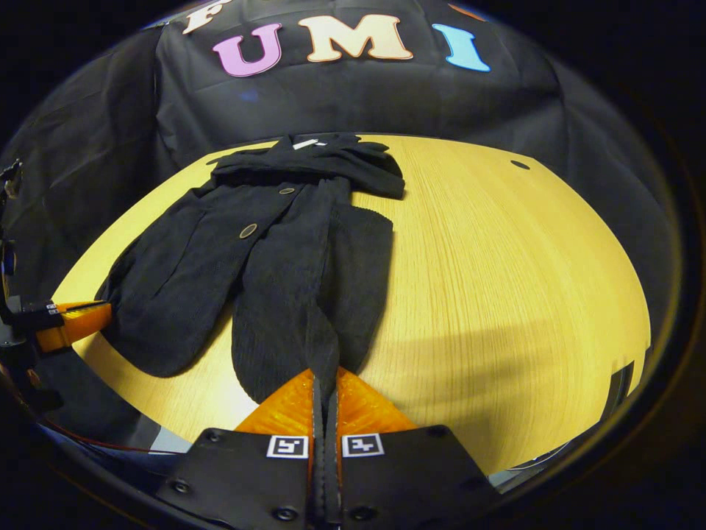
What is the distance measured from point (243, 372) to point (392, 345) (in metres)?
0.101

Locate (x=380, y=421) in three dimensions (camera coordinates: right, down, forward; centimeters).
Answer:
(1.4, 7.2, 8.1)

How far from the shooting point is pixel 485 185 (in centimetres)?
34.0

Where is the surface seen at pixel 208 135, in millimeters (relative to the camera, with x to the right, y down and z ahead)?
(-558, -633, 739)

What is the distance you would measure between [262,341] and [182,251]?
0.164m

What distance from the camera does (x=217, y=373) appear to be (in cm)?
13.4

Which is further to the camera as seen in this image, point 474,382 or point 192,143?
point 192,143

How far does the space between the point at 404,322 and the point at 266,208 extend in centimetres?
20.7

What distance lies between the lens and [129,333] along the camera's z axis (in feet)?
0.460

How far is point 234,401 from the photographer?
12.0 centimetres

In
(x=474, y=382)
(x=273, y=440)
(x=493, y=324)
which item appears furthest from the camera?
(x=493, y=324)

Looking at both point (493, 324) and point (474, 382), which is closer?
point (474, 382)

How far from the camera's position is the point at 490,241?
0.763 feet

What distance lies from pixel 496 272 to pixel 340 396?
18.1cm

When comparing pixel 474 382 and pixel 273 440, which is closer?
pixel 273 440

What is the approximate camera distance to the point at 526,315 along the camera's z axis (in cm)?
16.3

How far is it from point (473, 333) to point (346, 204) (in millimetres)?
192

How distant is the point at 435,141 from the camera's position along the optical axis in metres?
0.550

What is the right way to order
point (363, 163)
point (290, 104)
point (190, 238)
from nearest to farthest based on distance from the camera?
1. point (190, 238)
2. point (363, 163)
3. point (290, 104)

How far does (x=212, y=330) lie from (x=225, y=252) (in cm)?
8.9

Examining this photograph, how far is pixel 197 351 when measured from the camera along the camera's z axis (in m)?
0.144

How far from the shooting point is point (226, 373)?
0.135 meters

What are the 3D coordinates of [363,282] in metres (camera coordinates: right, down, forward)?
(0.009, 0.014, 0.186)
